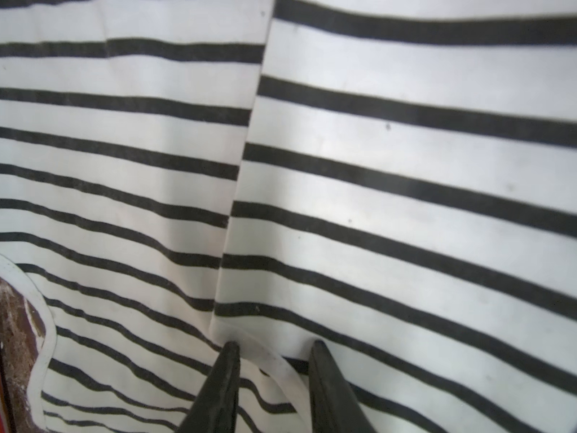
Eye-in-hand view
Input: Work out how far the point at (444, 336) is from the camera's viewpoint. A rough figure will do. Spell it out.
Output: eight centimetres
Input: I need to know: is the point at (128, 128) over 18 centimetres from the camera?
Output: no
Input: Work out how far the point at (444, 336) is from the point at (128, 128). A rough figure will do. Spell it out.
Output: thirteen centimetres
Input: How far away from the viewer does the point at (337, 390) sit? A rough figure will do. Spell it out.
Output: seven centimetres
